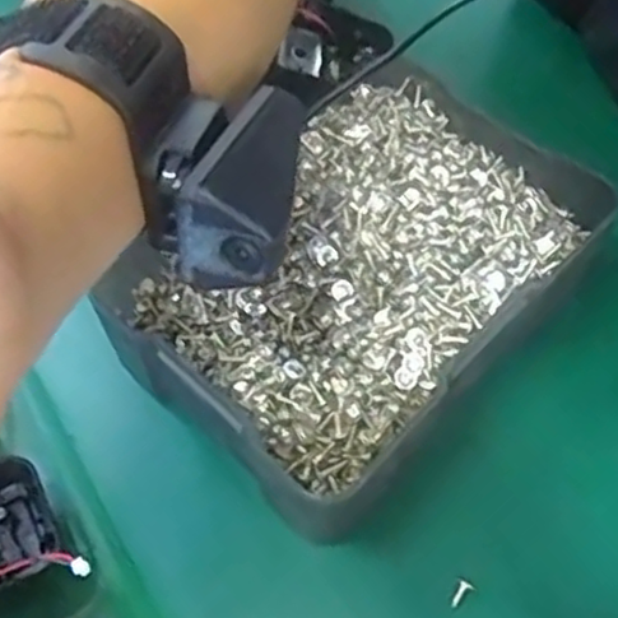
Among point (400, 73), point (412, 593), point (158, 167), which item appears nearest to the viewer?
point (158, 167)

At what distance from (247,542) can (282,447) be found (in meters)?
0.04

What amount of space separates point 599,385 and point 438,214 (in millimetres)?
85

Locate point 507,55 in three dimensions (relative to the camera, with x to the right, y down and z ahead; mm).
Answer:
(101, -129, 419)

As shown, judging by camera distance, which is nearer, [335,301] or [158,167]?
[158,167]

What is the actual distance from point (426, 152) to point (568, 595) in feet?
0.55

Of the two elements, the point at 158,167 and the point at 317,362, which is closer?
the point at 158,167

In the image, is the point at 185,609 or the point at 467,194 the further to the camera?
the point at 467,194

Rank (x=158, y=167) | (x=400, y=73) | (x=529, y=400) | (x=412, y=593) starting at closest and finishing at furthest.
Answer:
(x=158, y=167) < (x=412, y=593) < (x=529, y=400) < (x=400, y=73)

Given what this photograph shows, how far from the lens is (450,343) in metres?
0.27

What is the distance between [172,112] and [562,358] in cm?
16.5

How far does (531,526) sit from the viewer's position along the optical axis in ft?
0.92

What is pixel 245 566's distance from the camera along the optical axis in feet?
0.94

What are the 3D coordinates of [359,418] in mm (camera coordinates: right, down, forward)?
(17, 35, 271)

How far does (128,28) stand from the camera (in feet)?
0.72

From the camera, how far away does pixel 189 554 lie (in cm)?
29.0

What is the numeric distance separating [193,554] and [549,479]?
12.5 cm

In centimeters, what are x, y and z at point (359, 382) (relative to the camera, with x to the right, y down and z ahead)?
(1.7, 2.4, 27.1)

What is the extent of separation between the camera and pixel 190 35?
248 millimetres

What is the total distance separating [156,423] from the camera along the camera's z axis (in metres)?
0.30

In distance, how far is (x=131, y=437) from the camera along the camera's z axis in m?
0.30

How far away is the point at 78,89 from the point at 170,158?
31 millimetres

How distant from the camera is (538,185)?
1.055 ft
